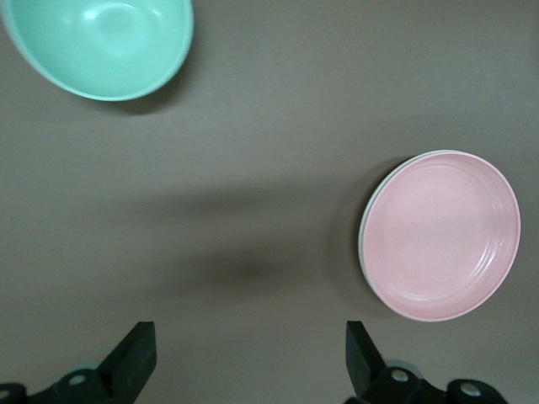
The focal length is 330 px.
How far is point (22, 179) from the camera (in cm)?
31.2
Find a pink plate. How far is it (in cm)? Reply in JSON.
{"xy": [442, 236], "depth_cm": 39.1}
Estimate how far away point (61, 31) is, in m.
0.28
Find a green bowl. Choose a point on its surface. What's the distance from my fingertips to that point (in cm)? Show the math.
Where the fingertips would meet: pixel (251, 329), depth ≈ 16.4 cm
Green bowl: pixel (101, 42), depth ≈ 29.3 cm
Forward = object depth - fingertip depth = 29.3 - 16.4 = 12.9 cm
Right of the fingertips ≈ -14.4 cm
Down from the fingertips ≈ -21.0 cm
Straight-line distance = √(forward² + right² + down²) = √(12.9² + (-14.4)² + (-21.0)²) = 28.5 cm
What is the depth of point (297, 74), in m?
0.34
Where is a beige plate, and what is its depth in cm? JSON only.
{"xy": [363, 244], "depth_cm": 36.1}
